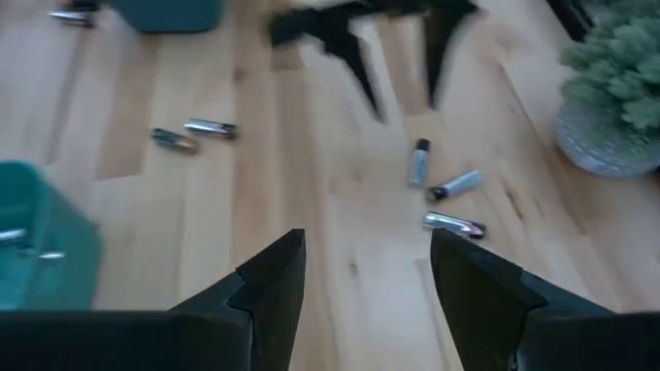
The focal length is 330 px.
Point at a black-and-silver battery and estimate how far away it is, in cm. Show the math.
Location: (200, 127)
Edges: (186, 124), (237, 132)
Span in pixels = √((237 − 186)² + (132 − 124)²) = 52 px
Actual span ≈ 5.4 cm
Distance = focal length × actual span / span in pixels = 330 × 5.4 / 52 = 34.3 cm
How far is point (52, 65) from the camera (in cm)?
39.2
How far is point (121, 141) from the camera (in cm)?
33.9
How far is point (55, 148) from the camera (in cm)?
33.7
